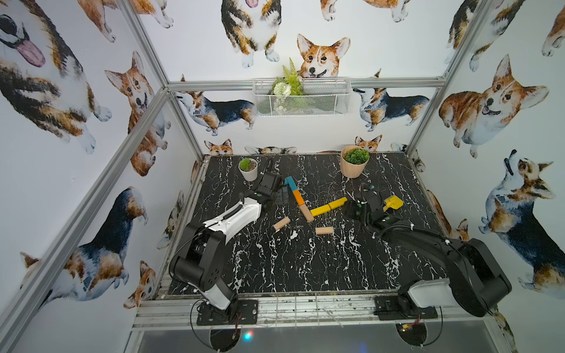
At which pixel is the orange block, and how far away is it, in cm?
(299, 199), 104.3 cm
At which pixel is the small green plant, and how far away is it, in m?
(244, 163), 1.053 m
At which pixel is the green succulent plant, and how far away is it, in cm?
(356, 156), 106.4 cm
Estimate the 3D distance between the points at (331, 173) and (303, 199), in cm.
22.4
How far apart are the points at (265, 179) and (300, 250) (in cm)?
35.7
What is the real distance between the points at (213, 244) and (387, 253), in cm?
71.1
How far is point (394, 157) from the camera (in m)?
1.235
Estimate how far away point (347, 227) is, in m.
0.961
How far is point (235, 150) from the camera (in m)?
1.259
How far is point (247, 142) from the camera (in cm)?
124.1
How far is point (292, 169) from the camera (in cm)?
117.9
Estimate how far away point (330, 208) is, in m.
1.010
